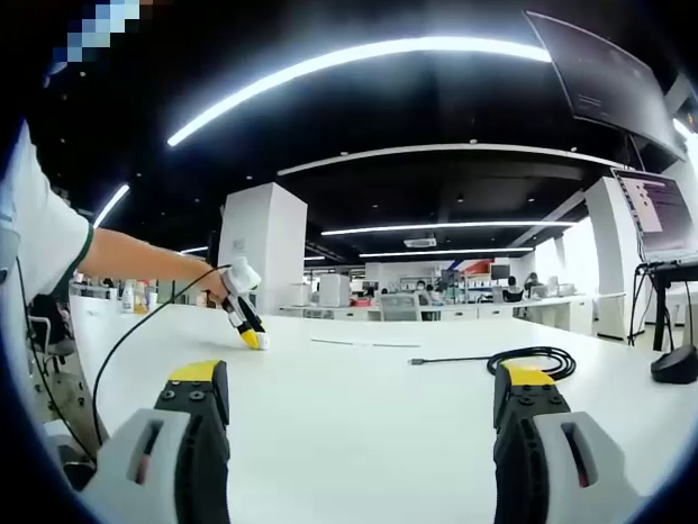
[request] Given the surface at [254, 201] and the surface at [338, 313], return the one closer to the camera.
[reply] The surface at [338, 313]
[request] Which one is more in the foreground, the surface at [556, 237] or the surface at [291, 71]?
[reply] The surface at [291, 71]
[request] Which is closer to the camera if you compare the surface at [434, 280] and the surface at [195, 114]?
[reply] The surface at [195, 114]
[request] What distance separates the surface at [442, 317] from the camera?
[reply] 7.5 ft
